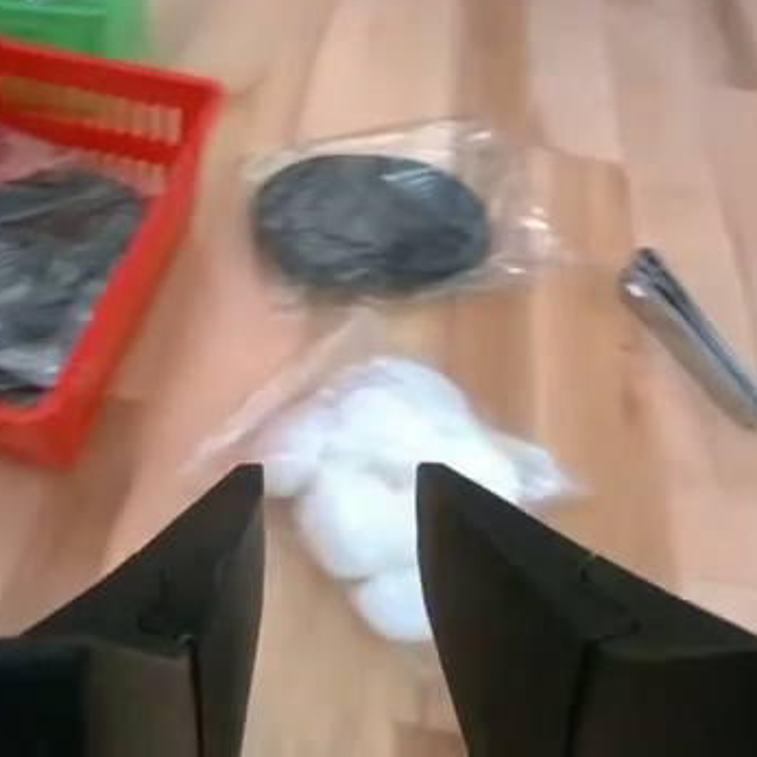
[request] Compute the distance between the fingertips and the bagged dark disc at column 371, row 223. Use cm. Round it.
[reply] 20 cm
